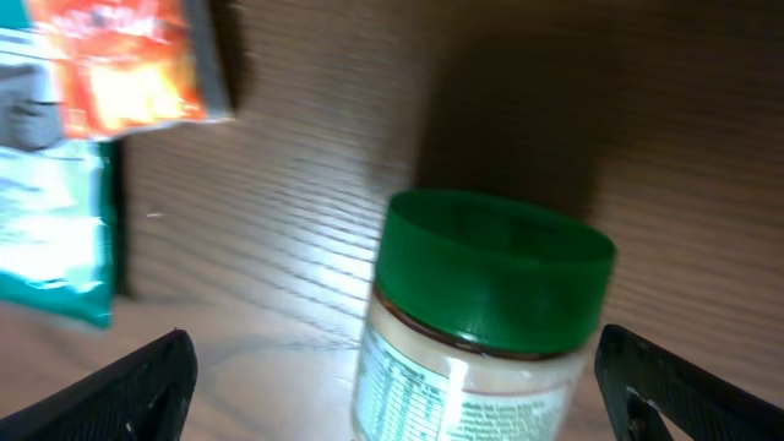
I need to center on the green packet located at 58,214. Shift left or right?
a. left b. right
a
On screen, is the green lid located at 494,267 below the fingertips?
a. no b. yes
a
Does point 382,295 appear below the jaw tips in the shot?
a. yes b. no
b
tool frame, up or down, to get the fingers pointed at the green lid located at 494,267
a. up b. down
a
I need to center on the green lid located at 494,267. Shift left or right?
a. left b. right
b
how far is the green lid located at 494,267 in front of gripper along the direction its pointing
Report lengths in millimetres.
9 mm.
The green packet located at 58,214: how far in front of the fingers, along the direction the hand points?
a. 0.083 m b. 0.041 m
a
